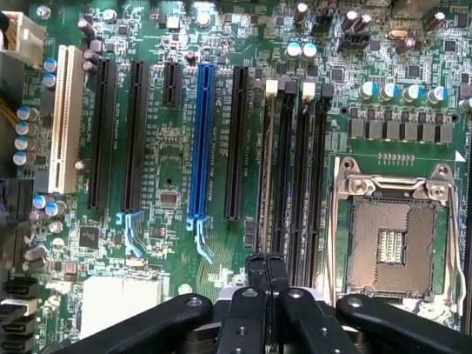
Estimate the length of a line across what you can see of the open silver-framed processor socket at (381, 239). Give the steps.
True size ≈ 7.6 cm
Edge pixels: (327, 236), (459, 244)
Size in the image = √((459 − 327)² + (244 − 236)²) = 132 px
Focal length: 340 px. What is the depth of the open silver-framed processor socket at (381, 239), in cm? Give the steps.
Depth = focal length × true size / size in the image = 340 × 7.6 / 132 = 19.6 cm
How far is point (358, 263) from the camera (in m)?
0.20
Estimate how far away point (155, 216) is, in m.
0.21
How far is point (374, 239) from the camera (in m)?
0.20
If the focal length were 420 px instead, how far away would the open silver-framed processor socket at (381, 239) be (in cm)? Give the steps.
Depth = focal length × true size / size in the image = 420 × 7.6 / 132 = 24.2 cm
